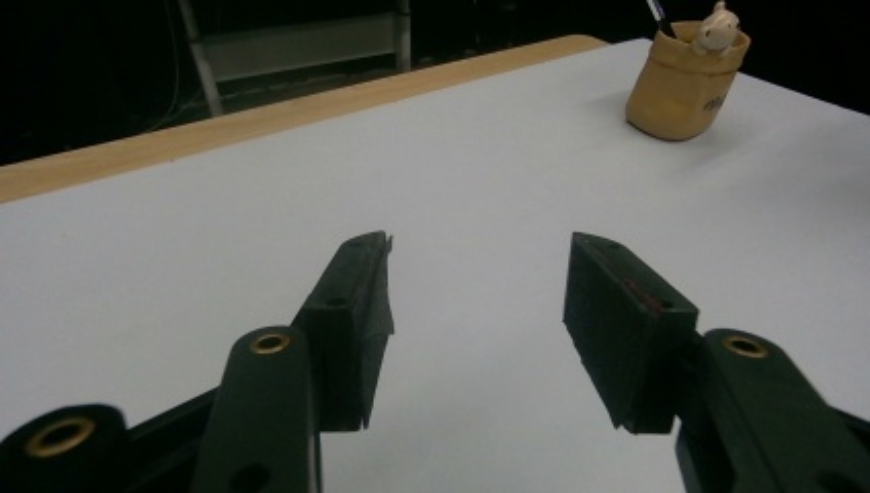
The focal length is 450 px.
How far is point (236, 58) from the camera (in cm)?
152.4
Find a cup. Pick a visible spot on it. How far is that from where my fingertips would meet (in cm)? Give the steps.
Where the fingertips would meet: at (473, 276), depth ~ 11.4 cm
Cup: at (686, 87), depth ~ 36.1 cm
Ahead = object depth - fingertip depth = 36.1 - 11.4 = 24.7 cm
Right of the fingertips ~ 19.5 cm
Down from the fingertips ~ -13.8 cm
Total distance = sqrt(ahead**2 + right**2 + down**2) = sqrt(24.7**2 + 19.5**2 + (-13.8)**2) = 34.4 cm
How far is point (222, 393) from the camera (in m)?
0.06
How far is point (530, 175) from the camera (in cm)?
34.6
